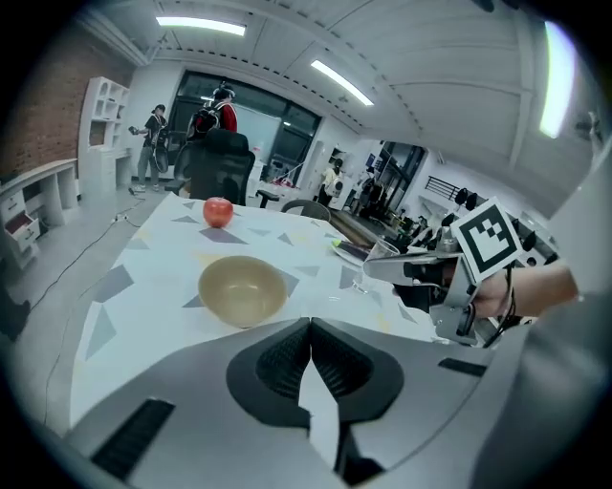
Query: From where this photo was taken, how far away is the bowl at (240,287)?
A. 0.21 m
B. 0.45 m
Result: A. 0.21 m
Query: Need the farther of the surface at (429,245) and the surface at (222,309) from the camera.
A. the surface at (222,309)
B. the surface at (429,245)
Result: B. the surface at (429,245)
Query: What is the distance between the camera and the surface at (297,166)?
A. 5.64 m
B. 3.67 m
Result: B. 3.67 m
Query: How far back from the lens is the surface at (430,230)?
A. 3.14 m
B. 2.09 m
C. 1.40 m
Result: B. 2.09 m
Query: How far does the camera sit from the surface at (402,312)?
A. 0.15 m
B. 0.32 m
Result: B. 0.32 m
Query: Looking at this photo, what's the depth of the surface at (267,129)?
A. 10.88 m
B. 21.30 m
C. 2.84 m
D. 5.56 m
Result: C. 2.84 m
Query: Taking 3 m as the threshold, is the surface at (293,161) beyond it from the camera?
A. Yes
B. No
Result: A. Yes
